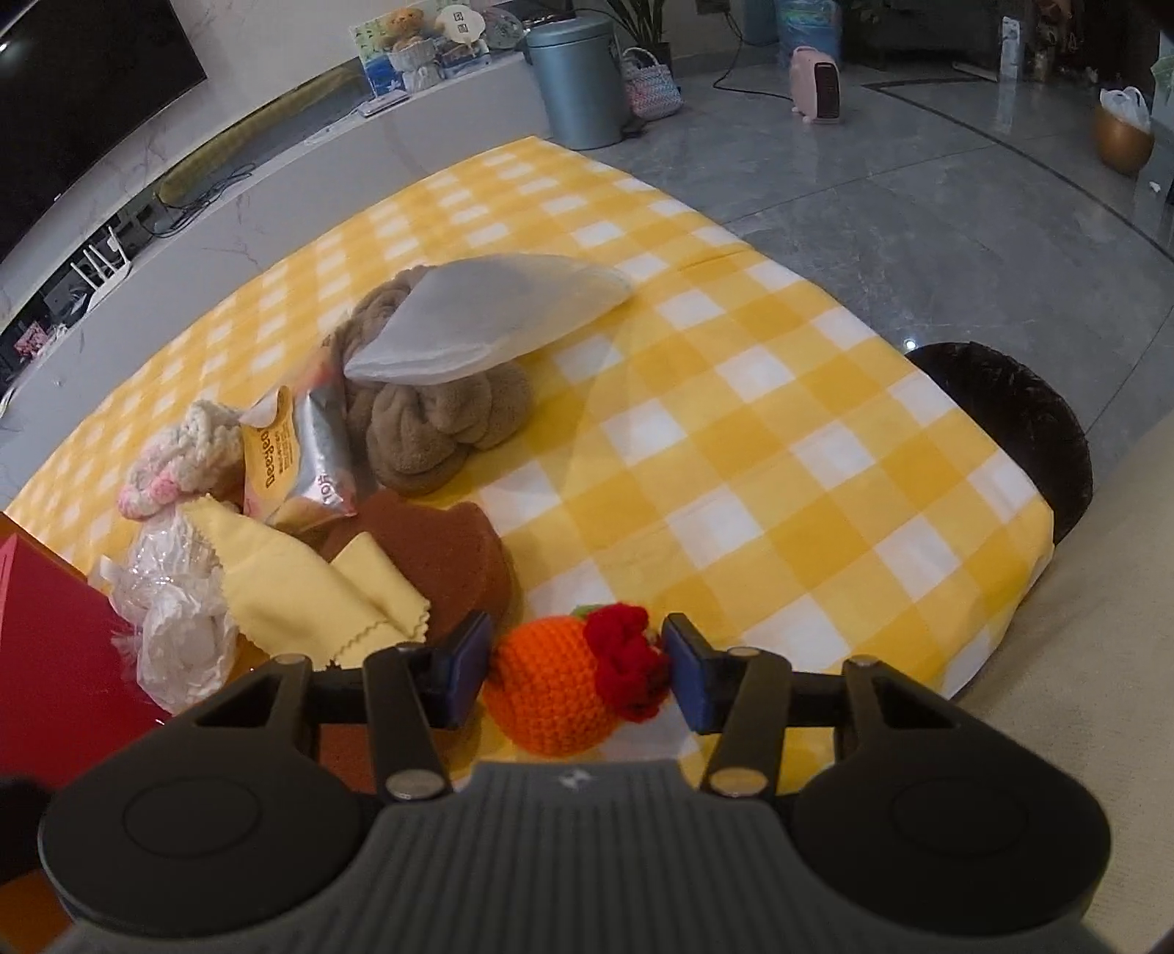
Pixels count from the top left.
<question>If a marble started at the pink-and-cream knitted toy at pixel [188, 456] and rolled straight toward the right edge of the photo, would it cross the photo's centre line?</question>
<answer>yes</answer>
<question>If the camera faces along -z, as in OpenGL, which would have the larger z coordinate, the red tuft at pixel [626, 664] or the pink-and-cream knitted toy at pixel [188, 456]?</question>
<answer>the red tuft</answer>
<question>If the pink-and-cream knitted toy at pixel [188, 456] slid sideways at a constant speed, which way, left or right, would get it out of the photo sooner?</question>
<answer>left</answer>
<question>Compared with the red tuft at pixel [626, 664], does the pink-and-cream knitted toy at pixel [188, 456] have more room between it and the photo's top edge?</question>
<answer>no</answer>
